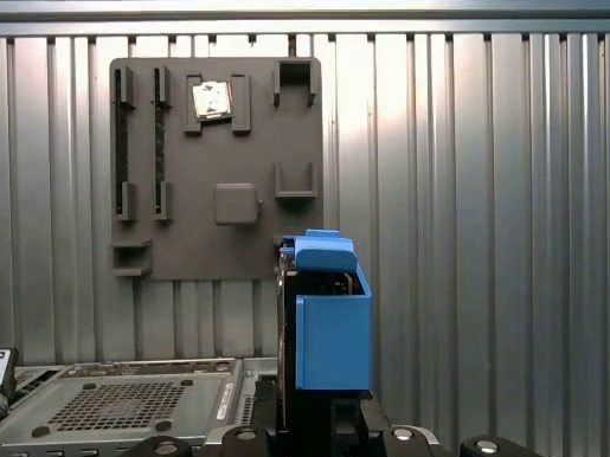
the grey fixture plate near (214, 172) z-depth = 0.458 meters
the surface at (441, 78) camera range = 0.477 meters
the surface at (242, 374) camera distance = 0.433 meters
Euclidean the surface at (441, 78)–the grey fixture plate near (214, 172) = 0.247 meters
the surface at (117, 212) distance from lens = 0.433 meters
distance camera to the surface at (314, 253) = 0.134 meters
the surface at (527, 205) range from camera = 0.484 meters
the surface at (541, 291) camera range = 0.486 meters
